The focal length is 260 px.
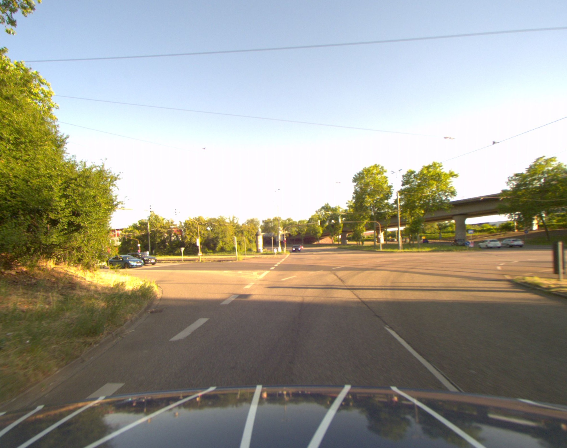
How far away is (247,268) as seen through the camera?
21.4 meters

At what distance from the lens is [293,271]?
16.5 m

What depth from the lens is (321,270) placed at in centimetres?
1650

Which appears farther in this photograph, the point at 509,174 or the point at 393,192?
the point at 509,174

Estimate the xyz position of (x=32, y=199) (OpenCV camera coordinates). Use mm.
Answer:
(-6457, -628, 6249)

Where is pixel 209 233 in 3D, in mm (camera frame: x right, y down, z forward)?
(-21640, 2990, 73852)

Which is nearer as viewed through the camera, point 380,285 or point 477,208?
point 380,285

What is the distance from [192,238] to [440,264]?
70425 mm

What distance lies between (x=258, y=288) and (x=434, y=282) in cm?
653

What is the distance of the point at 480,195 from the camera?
261ft

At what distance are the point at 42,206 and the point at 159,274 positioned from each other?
13.3m

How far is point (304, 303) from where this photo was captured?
739cm

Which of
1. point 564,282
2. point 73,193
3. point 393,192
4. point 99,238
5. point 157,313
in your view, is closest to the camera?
point 157,313

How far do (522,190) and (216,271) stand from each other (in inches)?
2798

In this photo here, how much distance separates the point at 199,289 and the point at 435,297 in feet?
28.6

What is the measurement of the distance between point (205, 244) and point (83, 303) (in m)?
72.2

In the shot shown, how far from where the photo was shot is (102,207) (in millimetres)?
9659

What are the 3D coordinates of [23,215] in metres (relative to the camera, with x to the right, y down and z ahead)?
(-6.45, -0.22, 5.95)

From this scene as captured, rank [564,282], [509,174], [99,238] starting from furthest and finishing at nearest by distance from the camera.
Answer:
[509,174] → [99,238] → [564,282]

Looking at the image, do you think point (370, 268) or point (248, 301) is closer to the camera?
point (248, 301)

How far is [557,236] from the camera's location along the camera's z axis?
198 ft

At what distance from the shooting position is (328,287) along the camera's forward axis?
32.6 ft

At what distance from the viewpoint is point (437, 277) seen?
1146 centimetres
